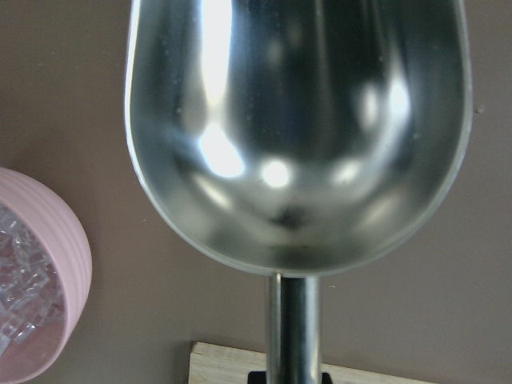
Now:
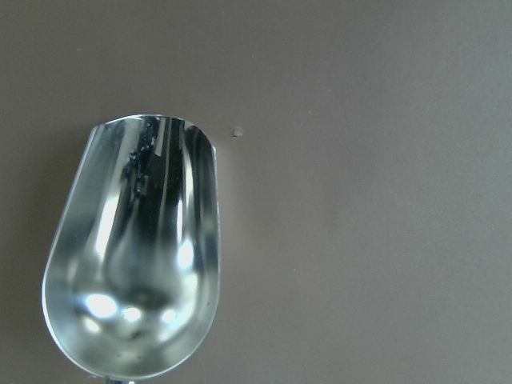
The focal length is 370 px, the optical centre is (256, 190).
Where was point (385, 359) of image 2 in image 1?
out of view
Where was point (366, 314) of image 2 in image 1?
out of view
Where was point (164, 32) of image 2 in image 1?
out of view
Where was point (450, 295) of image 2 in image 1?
out of view
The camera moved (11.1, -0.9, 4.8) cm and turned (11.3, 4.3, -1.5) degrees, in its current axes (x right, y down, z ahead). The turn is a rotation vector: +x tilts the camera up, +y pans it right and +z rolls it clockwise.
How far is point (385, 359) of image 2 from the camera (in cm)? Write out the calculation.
Match in image 1: out of view, so can't triangulate
Estimated depth ≈ 25.0 cm
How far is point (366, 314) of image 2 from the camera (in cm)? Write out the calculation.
Match in image 1: out of view, so can't triangulate
Estimated depth ≈ 24.5 cm
